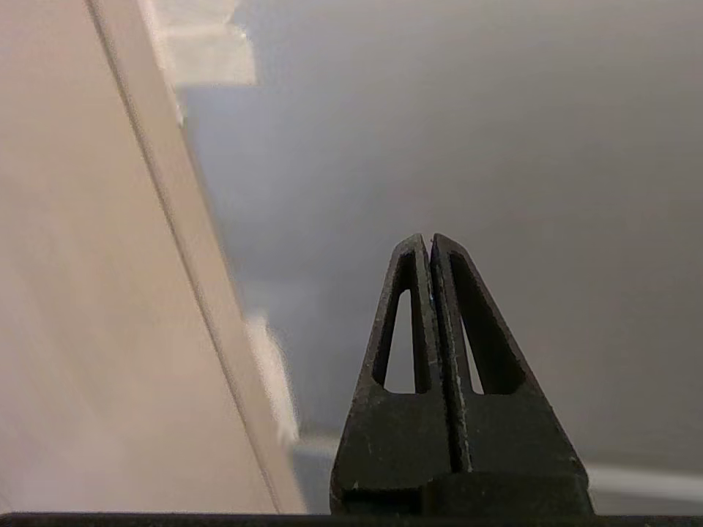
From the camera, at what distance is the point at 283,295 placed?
0.397m

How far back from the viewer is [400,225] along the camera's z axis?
1.135 ft

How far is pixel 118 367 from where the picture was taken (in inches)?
19.80

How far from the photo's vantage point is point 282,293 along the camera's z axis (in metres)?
0.397

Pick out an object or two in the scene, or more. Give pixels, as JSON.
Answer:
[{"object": "grey door", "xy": [576, 182]}]
